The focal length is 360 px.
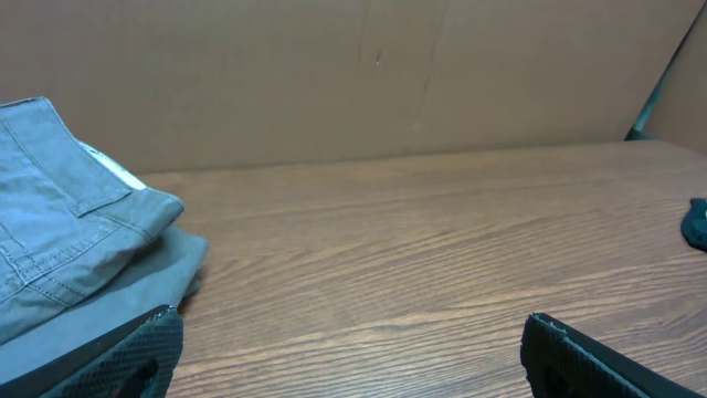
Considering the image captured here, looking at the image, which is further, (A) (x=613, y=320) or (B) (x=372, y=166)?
(B) (x=372, y=166)

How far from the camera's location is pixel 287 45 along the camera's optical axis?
1.718 ft

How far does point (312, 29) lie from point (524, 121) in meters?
0.489

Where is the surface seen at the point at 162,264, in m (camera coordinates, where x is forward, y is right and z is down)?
(0.306, -0.165, 0.056)

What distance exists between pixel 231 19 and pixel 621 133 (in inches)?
36.71

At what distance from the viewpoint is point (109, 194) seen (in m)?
0.292

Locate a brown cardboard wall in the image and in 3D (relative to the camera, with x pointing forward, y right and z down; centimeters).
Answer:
(333, 66), at (56.1, -3.4, -20.8)

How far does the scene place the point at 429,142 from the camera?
699 millimetres

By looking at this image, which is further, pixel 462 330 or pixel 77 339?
pixel 462 330

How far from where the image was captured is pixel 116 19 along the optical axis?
17.49 inches

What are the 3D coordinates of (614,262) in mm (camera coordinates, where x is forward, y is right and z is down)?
(429, 314, 76)

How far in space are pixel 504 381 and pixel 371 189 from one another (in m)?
0.333

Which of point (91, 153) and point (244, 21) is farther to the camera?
point (244, 21)

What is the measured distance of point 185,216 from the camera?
461mm

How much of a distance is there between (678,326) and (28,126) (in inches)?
25.10

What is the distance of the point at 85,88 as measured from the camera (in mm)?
474

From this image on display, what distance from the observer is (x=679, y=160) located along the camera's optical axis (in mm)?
771

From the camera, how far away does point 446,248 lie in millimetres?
435
